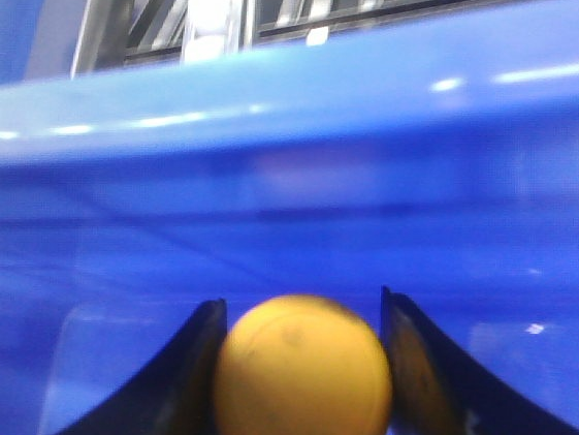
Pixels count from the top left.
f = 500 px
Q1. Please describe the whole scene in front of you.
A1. I'm looking at a glossy blue plastic surface with a raised rim, which looks like the inside of a bin. A rounded orange-yellow object sits between two dark gripper fingers at the bottom of the view. Beyond the rim at the top, there are some grey, metallic-looking parts.

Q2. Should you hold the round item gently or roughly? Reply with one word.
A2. Gently

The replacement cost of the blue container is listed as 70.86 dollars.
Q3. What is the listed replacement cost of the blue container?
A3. 70.86 dollars

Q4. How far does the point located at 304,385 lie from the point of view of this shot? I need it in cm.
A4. 8.7 centimetres

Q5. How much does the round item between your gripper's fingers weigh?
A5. I can't tell its weight from a photo.

